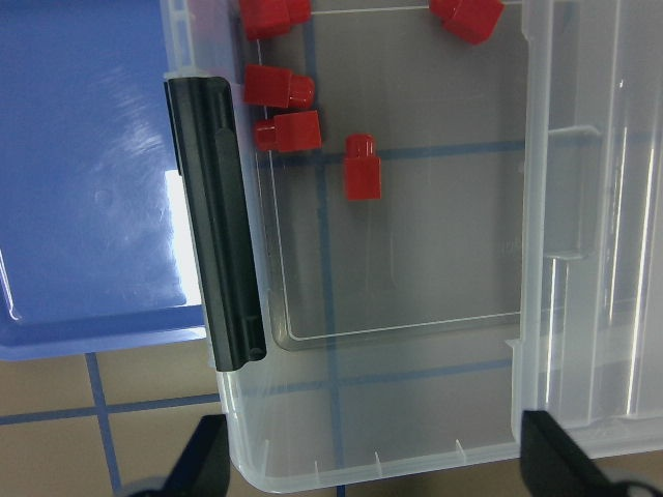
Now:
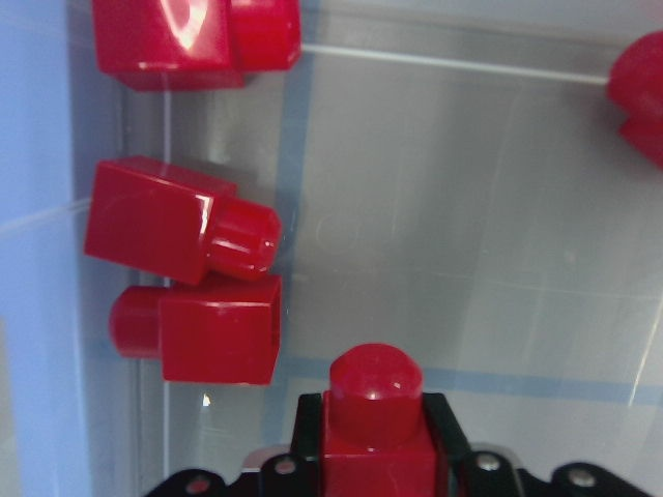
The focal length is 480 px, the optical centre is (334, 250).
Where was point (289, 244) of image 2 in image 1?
[315, 98]
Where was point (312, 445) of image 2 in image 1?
on the gripper
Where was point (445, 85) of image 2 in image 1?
[367, 19]
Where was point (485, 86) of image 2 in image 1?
[383, 17]
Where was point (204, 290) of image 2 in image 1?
[289, 111]
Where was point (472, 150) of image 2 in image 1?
[384, 44]
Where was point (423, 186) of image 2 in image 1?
[367, 63]
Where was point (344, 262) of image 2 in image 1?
[340, 103]
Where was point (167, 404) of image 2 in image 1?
[273, 184]
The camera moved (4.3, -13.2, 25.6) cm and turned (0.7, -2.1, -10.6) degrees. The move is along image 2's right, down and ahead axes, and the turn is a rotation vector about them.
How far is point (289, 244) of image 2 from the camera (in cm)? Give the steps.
In image 1: (315, 98)
Lens distortion: small
Corrected for the turn = (315, 98) rotated by (-0.7, 2.1, 10.6) degrees = (360, 105)
Shift in y = 105 - 244 = -139 px
Pixels from centre = 105 - 250 = -145 px
Depth = (focal length * move down - pixels from centre * move ahead) / shift = (480 * (-13.2) - (-145) * 25.6) / (-139) = (-6336 - (-3712)) / (-139) = -2624 / (-139) = 18.9 cm
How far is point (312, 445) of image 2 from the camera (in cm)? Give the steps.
In image 1: it moves with the camera, so can't triangulate
Depth ~ 12.4 cm
